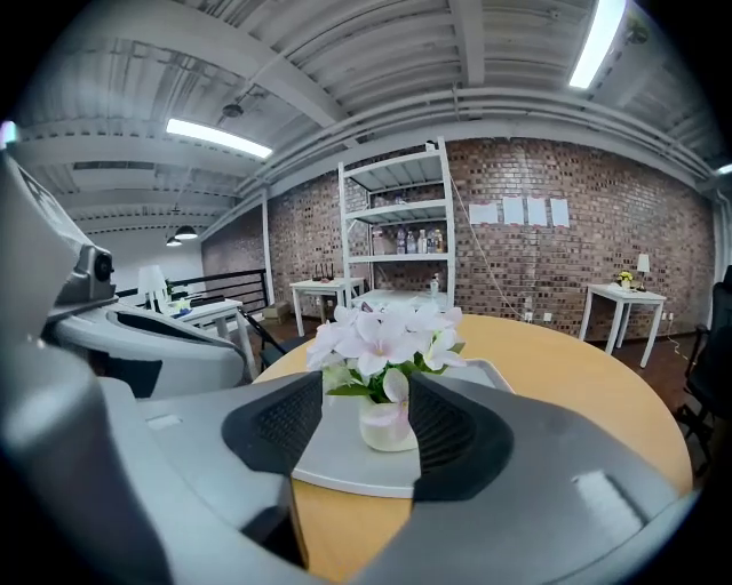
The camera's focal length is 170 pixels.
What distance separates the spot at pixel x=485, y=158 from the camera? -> 1.36 meters
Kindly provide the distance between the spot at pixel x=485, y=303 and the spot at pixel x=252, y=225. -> 4.36 meters
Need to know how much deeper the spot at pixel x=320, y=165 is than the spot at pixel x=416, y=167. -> 0.88 meters
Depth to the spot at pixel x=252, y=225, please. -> 3.22 meters
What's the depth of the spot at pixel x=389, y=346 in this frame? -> 0.15 meters
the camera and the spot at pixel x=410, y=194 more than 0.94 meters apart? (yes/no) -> yes
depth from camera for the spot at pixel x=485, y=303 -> 1.66 meters
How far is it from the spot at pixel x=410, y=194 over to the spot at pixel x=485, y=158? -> 0.95 meters
